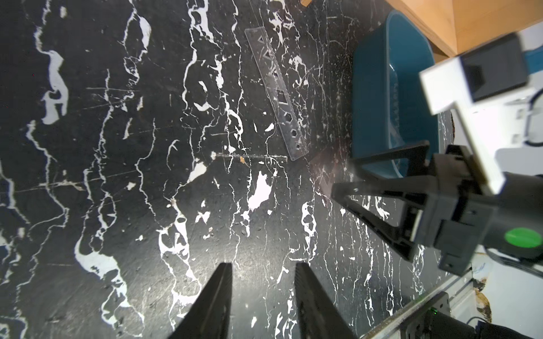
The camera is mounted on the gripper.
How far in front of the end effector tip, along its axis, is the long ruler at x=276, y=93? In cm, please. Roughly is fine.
19 cm
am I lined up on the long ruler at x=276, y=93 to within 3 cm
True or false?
false
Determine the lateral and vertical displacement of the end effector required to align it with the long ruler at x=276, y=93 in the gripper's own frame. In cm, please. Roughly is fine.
1 cm right, 6 cm up
